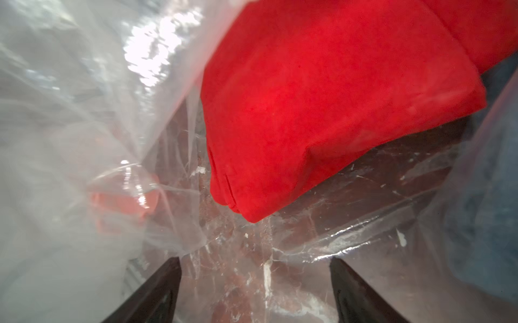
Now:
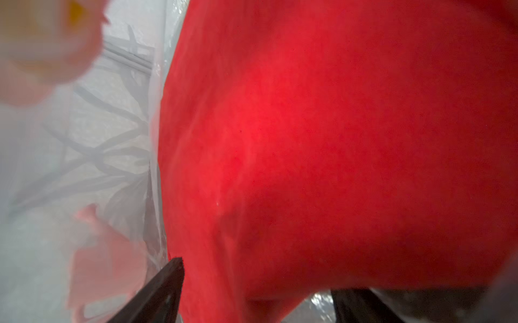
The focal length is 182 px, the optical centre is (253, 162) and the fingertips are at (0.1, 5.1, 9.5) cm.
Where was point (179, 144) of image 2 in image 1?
[232, 77]
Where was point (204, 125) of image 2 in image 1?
[263, 63]
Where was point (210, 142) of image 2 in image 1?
[270, 74]
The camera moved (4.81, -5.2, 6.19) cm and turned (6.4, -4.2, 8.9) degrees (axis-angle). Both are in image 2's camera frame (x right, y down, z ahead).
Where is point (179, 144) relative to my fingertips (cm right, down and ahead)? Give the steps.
Match in image 1: (232, 77)
Lens distortion: small
Corrected for the turn = (232, 77) rotated by (-6.4, 4.2, -8.9) degrees = (235, 104)
Parallax in x = 235 - 179 = 56 px
Pixels from centre = 235 - 253 = -18 px
Depth = (focal length * move right - pixels from centre * move ahead) / parallax = (182 * 4.81 - (-18) * 6.19) / 56 = (875.42 - (-111.42)) / 56 = 986.84 / 56 = 17.6 cm
Right of the camera ~ -7.1 cm
Down from the camera ~ -1.6 cm
From the fingertips = (right, down, depth) - fingertips = (-7.1, -1.6, 17.6) - (0.1, 5.1, 9.5) = (-7.2, -6.7, 8.1) cm
Between the fingers? no
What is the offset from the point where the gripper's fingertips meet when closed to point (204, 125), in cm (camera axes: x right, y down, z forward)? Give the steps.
Match in image 1: (263, 63)
Lens distortion: small
Corrected for the turn = (263, 63) rotated by (-6.4, 4.2, -8.9) degrees = (262, 86)
Parallax in x = 262 - 204 = 58 px
Pixels from centre = 262 - 253 = 9 px
Depth = (focal length * move right - pixels from centre * move ahead) / parallax = (182 * 4.81 - 9 * 6.19) / 58 = (875.42 - 55.71) / 58 = 819.71 / 58 = 14.1 cm
Right of the camera ~ -3.8 cm
Down from the camera ~ -2.7 cm
From the fingertips = (right, down, depth) - fingertips = (-3.8, -2.7, 14.1) - (0.1, 5.1, 9.5) = (-3.9, -7.8, 4.6) cm
Between the fingers? no
